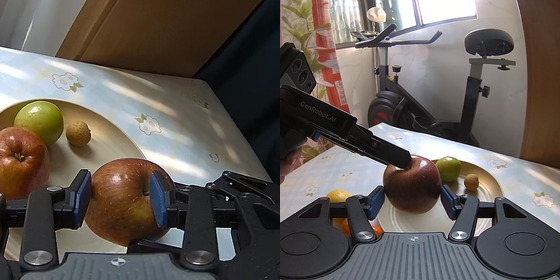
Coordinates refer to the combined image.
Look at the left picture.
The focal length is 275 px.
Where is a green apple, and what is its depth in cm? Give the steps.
Location: (38, 120)
Opposite edges: (22, 107), (62, 132)
Size in the image = √((62 - 22)² + (132 - 107)²) = 47 px
True size ≈ 4.5 cm
Depth = focal length · true size / size in the image = 275 · 4.5 / 47 = 26.3 cm
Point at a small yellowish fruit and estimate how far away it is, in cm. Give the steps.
Location: (79, 134)
Opposite edges: (78, 119), (78, 147)
Size in the image = 147 - 119 = 28 px
True size ≈ 3.0 cm
Depth = focal length · true size / size in the image = 275 · 3.0 / 28 = 29.5 cm
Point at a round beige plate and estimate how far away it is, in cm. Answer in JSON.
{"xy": [110, 128], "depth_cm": 32.0}
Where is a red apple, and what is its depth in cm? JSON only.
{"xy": [15, 161], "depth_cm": 18.7}
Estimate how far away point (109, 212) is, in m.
0.140
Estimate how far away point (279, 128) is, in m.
0.562
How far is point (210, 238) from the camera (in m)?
0.068
